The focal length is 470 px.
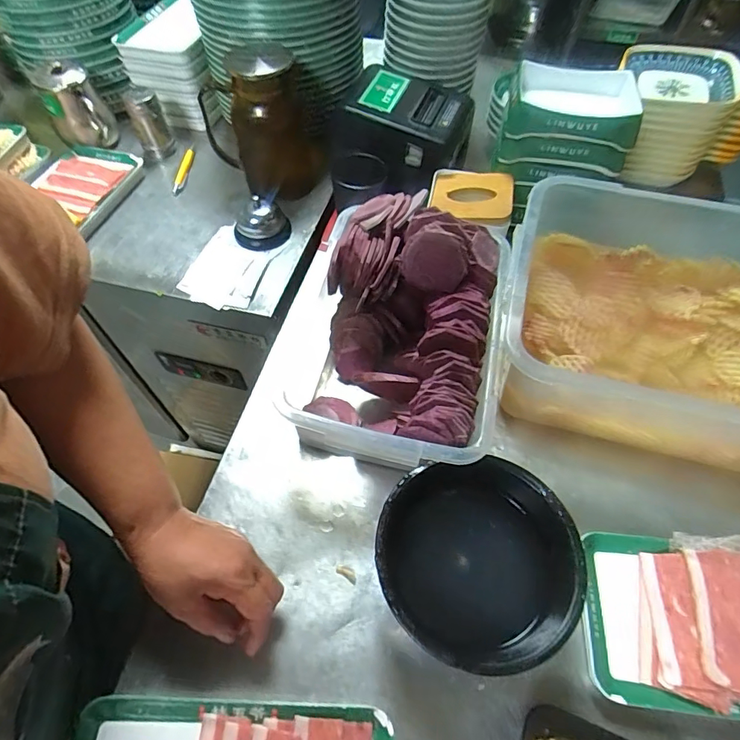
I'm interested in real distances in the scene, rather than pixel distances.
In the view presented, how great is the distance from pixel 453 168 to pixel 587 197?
19.3 centimetres

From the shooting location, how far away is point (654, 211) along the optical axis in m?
0.61

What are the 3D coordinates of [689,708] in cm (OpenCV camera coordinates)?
(26.3, 27.9, 38.3)

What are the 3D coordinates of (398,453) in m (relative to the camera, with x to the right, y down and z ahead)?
(0.026, 0.076, 0.426)

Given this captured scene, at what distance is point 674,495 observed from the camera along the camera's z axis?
0.50 meters

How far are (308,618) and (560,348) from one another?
0.39 m

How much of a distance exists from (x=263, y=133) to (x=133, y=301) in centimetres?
31.2

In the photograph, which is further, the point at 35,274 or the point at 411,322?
the point at 411,322

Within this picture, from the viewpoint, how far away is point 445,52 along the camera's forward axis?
80.8 centimetres

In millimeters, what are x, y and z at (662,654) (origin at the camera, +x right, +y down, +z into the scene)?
(253, 246, 403)

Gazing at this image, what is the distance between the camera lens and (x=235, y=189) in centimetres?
68.9

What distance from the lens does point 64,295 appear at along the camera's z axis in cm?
30.9

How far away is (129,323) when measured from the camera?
73.1 centimetres

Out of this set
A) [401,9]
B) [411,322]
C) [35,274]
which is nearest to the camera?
[35,274]

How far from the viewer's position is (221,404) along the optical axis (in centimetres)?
91.8

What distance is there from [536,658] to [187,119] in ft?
2.99

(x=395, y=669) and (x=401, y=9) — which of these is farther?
(x=401, y=9)

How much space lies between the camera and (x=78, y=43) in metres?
0.76

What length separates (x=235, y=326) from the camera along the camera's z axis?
2.131 ft

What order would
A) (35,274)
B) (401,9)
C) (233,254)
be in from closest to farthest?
1. (35,274)
2. (233,254)
3. (401,9)

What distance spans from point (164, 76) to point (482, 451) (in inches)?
31.42

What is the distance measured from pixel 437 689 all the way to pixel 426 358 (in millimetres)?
303

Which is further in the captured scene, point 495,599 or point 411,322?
point 411,322
